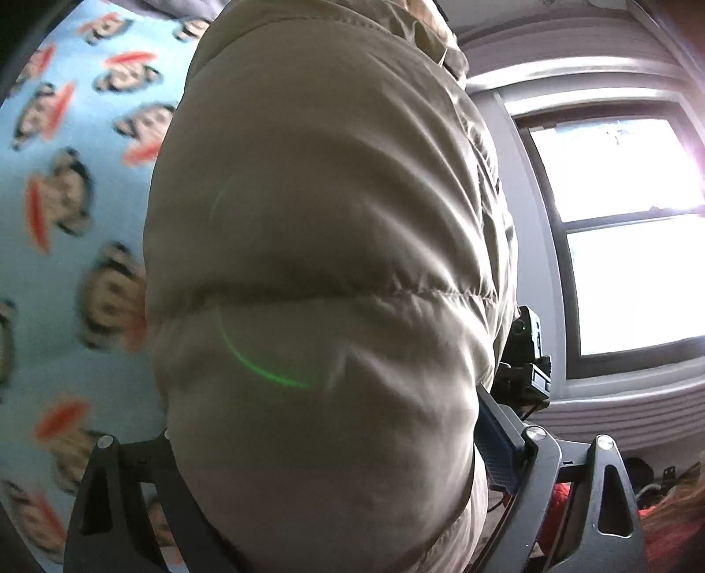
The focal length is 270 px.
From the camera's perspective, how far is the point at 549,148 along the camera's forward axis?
96.0cm

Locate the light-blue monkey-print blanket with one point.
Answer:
(65, 221)

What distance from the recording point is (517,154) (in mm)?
954

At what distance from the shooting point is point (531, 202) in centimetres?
93.0

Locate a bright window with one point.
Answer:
(625, 229)

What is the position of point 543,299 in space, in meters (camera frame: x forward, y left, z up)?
(0.902, -0.767, 0.000)

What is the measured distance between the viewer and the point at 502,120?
3.223ft

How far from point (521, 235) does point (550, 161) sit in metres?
0.51

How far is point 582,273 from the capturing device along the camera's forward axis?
86.8cm

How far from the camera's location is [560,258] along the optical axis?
90.5cm

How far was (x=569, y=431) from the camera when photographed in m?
0.73

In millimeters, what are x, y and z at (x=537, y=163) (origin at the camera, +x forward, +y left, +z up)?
(977, -897, 662)

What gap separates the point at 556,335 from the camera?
0.86 meters
